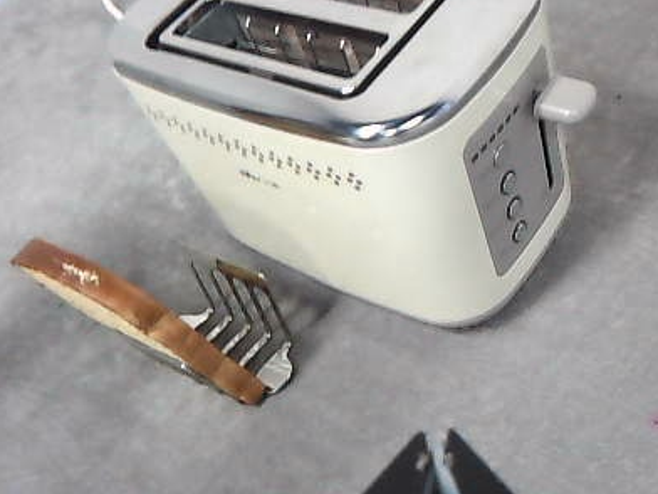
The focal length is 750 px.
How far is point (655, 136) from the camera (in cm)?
54.7
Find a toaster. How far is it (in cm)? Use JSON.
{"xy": [373, 123], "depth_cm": 34.8}
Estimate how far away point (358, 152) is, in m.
0.357
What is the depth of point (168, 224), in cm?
61.5
